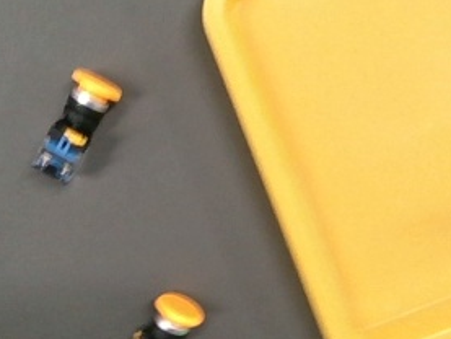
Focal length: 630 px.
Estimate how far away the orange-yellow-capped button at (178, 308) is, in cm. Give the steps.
True span ≈ 4.0 cm
Edge pixels: (158, 298), (203, 321)
Span in the image = √((203 − 158)² + (321 − 298)²) = 51 px
Distance = focal length × true span / span in the image = 630 × 4.0 / 51 = 49.4 cm
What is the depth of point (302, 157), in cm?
49.4
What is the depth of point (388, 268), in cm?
51.4
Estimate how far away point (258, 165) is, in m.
0.497
